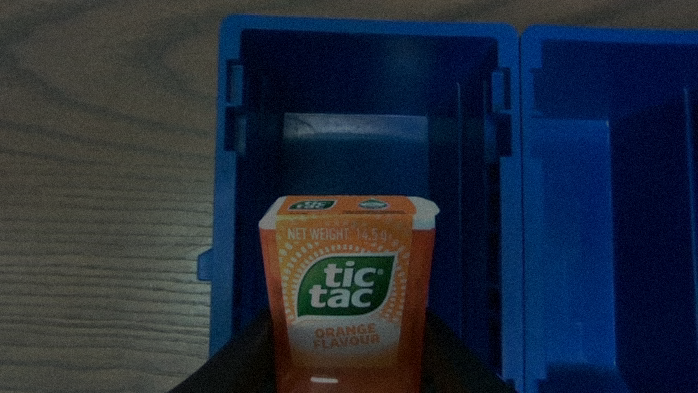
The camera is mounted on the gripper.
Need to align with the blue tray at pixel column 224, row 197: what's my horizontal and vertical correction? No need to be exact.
Left 0.04 m and up 0.03 m
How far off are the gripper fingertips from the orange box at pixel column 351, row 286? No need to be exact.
Around 0.03 m
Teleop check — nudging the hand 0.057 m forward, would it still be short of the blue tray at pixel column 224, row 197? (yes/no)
No
